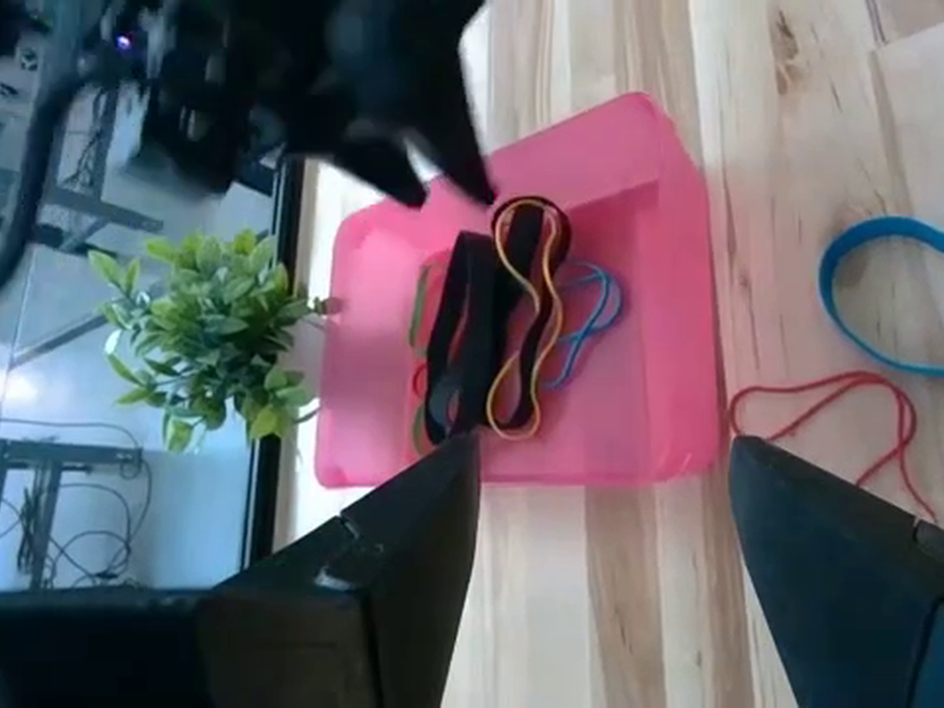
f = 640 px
In the pointing direction, the distance still to close between the jaws and the bin at (508,337) is 11 in.
To reach the bin at (508,337), the hand has to go left.
